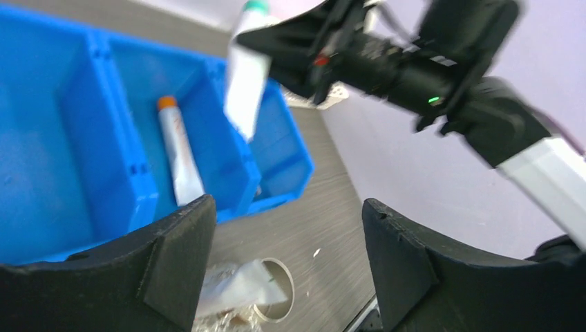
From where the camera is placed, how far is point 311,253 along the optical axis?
1.965 feet

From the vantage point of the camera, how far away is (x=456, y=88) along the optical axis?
0.27 metres

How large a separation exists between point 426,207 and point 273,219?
437mm

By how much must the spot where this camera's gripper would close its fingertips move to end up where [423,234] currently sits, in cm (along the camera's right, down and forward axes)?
(4.4, 0.3, -5.6)

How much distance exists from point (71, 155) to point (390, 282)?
39.5cm

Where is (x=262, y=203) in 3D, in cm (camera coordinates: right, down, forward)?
(-4.7, 5.6, 47.4)

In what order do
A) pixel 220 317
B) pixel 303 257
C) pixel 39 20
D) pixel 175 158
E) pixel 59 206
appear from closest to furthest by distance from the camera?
pixel 39 20, pixel 59 206, pixel 220 317, pixel 175 158, pixel 303 257

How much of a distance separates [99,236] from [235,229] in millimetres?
199

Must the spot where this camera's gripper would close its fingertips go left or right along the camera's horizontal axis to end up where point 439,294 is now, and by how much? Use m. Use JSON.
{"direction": "right", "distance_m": 0.038}

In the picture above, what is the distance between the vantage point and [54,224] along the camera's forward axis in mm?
315

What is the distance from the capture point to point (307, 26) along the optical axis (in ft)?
0.96

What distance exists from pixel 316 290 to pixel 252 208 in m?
0.23

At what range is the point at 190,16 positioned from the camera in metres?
0.64

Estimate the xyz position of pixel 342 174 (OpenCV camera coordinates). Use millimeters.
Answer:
(139, 19, 836)

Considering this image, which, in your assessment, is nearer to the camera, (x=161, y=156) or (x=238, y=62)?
(x=238, y=62)

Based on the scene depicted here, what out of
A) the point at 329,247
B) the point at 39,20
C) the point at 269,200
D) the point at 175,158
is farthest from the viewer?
the point at 329,247

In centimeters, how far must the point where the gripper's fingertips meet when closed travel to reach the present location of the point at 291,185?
39.9

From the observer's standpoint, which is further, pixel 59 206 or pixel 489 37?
pixel 59 206

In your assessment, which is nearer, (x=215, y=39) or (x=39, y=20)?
(x=39, y=20)

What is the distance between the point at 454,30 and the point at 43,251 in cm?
43.9

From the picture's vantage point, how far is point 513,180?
29.6 cm

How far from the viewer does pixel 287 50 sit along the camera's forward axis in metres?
0.27

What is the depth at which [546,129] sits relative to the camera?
0.849 feet

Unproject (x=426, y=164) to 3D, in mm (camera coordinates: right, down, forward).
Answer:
(342, -10, 765)

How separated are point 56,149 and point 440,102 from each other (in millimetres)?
423

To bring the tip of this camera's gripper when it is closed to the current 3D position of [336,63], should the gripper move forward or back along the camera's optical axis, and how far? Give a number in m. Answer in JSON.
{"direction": "forward", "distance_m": 0.118}

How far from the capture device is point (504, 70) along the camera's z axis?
647 millimetres
